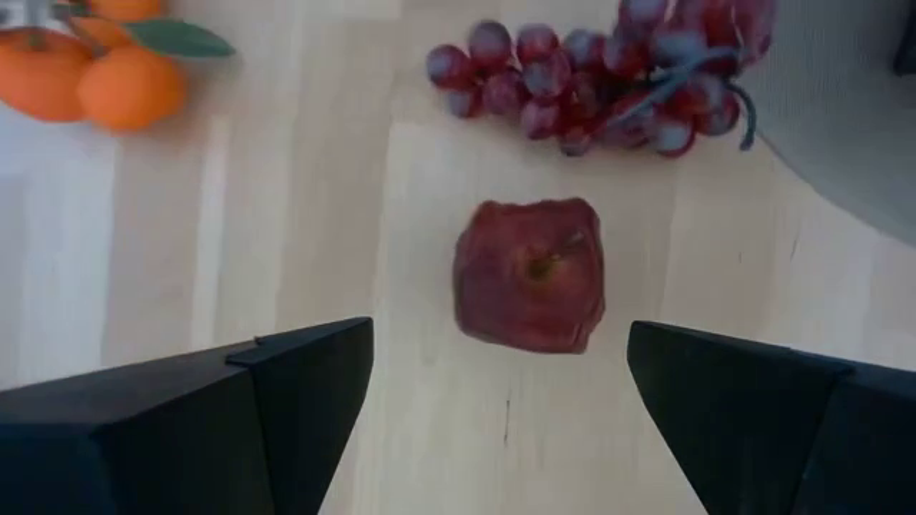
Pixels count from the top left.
To crop the red apple at pixel x=530, y=256 out of the photo while keeping the dark red fruit at pixel x=450, y=69, which edge should you trim from: top or bottom?
=> bottom
Suppose the red apple at pixel x=530, y=256 gets the label 'smaller item' and the dark red fruit at pixel x=450, y=69 gets 'larger item'. Is that labeling mistaken?
=> yes
Measuring distance in pixels from the image's bottom edge, which of the round red fruit at pixel x=488, y=40 or the red apple at pixel x=530, y=256 is farther?
=> the round red fruit
Is a small cleared corner of the counter enough for the dark red fruit at pixel x=450, y=69 if it's enough for the red apple at pixel x=530, y=256?
=> yes
